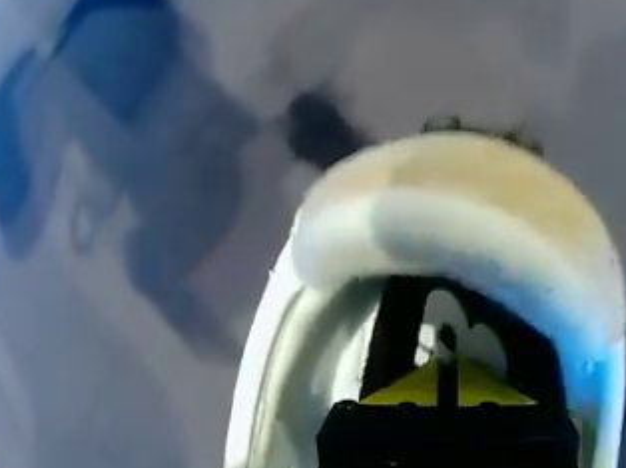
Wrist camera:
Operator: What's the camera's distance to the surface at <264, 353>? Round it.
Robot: 9 cm
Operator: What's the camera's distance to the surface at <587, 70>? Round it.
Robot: 14 cm
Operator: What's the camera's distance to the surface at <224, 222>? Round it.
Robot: 19 cm
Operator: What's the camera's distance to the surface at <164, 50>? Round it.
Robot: 21 cm
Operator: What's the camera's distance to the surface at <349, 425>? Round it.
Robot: 8 cm
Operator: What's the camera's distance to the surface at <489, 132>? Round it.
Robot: 15 cm
